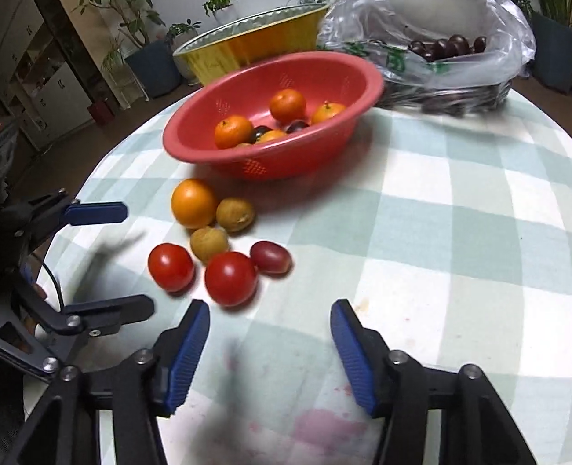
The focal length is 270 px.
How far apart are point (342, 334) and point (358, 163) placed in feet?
0.478

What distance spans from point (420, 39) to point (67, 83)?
3818 mm

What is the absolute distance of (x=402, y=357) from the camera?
0.075m

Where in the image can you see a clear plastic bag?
(443, 20)

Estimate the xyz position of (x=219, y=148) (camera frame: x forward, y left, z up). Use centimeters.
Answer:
(24.9, 6.5, 8.3)

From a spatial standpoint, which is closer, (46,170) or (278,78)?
(278,78)

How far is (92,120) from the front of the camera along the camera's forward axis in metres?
2.634

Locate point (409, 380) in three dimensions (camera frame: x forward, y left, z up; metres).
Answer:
(0.065, -0.037, -0.043)

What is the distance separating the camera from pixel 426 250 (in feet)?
0.488

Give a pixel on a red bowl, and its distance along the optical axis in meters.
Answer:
[338,77], 0.236 meters

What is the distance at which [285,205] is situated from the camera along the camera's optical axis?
0.199 metres

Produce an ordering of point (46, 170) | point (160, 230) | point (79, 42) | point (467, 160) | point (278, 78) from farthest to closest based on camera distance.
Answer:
point (46, 170) → point (79, 42) → point (278, 78) → point (160, 230) → point (467, 160)

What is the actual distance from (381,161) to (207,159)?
0.133 meters

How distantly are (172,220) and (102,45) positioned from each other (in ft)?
10.338

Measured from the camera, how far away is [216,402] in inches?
4.86

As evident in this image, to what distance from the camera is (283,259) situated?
0.155 m

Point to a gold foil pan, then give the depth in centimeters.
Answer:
[259, 37], 24.6 centimeters

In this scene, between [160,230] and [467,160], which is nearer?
[467,160]

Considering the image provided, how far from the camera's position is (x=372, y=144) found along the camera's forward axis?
21.8cm

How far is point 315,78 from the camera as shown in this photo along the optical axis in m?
0.258
